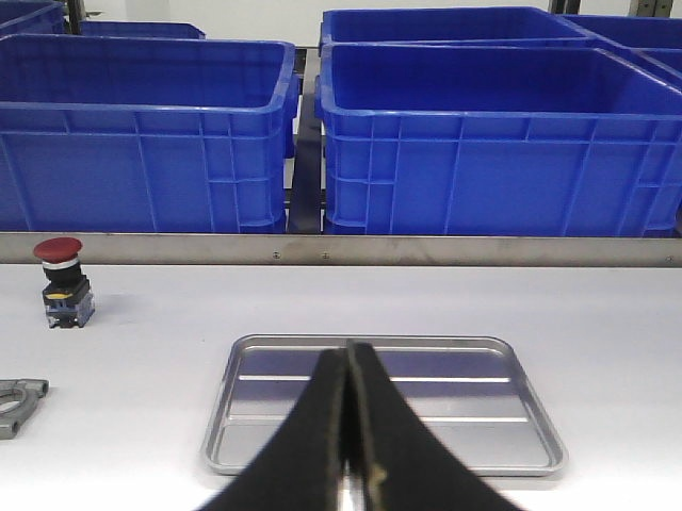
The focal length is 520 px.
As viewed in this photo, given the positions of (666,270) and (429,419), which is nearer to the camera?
(429,419)

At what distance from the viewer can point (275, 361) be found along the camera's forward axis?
1.440 feet

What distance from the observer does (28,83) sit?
2.606 ft

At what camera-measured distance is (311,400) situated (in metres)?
0.089

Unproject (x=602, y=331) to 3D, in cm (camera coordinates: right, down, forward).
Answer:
(24.7, 8.2, 49.3)

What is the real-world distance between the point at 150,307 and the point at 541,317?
38.1cm

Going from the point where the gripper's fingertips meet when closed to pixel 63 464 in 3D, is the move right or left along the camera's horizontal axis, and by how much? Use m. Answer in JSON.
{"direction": "left", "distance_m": 0.179}

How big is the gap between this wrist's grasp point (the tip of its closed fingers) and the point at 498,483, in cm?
26.6

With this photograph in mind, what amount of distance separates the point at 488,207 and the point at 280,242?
0.239 metres

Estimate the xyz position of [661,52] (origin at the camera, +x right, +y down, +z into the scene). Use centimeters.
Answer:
(48.7, -28.8, 79.7)

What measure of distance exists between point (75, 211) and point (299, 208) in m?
0.253

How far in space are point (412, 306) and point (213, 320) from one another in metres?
0.195

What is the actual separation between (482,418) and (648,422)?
0.123 metres

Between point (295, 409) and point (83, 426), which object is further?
point (83, 426)

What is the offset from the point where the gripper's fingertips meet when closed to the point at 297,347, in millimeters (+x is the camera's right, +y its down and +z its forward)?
(-38, 59, 339)

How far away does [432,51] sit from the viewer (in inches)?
31.32

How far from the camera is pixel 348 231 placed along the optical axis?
610mm

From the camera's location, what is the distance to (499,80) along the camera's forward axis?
0.818 metres

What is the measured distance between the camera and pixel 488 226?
0.607m

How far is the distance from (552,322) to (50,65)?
2.546ft

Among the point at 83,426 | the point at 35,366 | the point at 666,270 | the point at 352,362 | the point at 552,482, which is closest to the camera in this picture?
the point at 352,362

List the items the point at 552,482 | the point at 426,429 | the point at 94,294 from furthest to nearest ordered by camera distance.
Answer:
the point at 94,294, the point at 552,482, the point at 426,429

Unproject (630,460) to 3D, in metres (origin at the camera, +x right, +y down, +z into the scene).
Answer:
(0.195, 0.145, 0.354)

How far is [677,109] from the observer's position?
608mm

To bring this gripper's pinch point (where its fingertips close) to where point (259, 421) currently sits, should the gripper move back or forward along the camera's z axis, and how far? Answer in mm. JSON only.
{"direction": "forward", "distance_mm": 259}

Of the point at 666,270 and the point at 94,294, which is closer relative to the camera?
the point at 94,294

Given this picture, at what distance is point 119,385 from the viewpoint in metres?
0.411
